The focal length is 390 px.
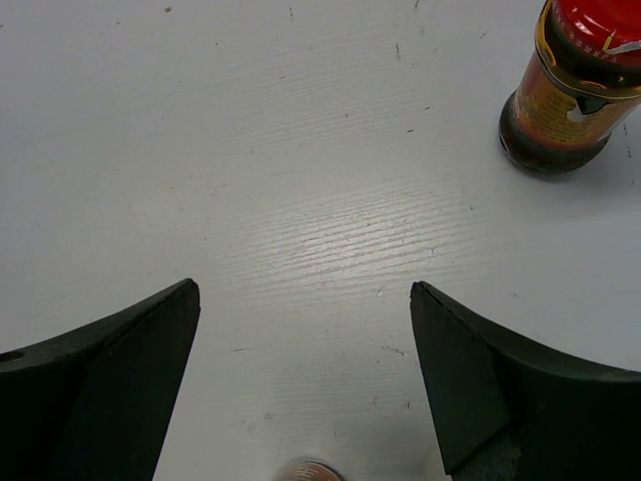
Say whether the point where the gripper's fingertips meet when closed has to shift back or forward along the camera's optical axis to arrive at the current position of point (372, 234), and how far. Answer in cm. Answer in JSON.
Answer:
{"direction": "forward", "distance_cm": 13.8}

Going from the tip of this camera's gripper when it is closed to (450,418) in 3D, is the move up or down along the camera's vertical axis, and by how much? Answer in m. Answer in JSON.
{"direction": "down", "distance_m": 0.030}

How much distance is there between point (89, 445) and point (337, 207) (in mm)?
236

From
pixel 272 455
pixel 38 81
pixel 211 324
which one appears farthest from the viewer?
pixel 38 81

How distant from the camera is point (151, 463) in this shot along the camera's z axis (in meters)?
0.110

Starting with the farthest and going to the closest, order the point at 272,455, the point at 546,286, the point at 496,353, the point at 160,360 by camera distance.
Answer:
the point at 272,455
the point at 546,286
the point at 160,360
the point at 496,353

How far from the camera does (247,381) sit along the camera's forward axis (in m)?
0.290

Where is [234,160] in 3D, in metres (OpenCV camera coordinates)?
(-0.071, -0.071, 0.326)

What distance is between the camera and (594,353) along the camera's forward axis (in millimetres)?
241

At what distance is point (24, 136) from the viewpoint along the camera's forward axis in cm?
38.8

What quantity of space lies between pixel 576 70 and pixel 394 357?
0.192 meters

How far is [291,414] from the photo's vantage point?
0.913 ft

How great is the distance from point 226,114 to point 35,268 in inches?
8.88

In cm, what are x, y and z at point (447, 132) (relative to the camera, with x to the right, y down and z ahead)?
(9.3, -8.4, 28.8)

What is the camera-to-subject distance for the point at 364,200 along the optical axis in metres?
0.294

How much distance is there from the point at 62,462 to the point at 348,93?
0.977 feet

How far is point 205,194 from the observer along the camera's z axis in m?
0.327

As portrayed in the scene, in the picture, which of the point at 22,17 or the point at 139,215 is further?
the point at 22,17

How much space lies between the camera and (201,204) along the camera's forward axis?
326 mm

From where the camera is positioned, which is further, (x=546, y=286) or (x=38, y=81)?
(x=38, y=81)

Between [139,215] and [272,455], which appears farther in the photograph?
[139,215]

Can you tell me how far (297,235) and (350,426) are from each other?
14.0 cm

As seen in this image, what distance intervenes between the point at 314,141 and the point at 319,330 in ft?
0.480

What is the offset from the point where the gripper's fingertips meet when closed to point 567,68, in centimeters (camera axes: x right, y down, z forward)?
(11.2, -9.3, 1.7)

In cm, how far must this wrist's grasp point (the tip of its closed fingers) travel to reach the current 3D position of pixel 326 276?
14.1

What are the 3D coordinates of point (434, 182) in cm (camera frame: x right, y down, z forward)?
(8.2, -4.6, 28.4)

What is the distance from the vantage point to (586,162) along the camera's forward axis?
24.7 cm
